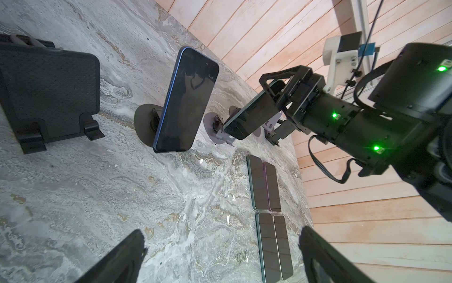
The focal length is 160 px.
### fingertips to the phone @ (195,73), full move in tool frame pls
The gripper should go 3.6 cm left, 7.2 cm up and 17.2 cm forward.

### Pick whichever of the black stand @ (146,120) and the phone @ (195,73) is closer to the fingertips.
Should be the phone.

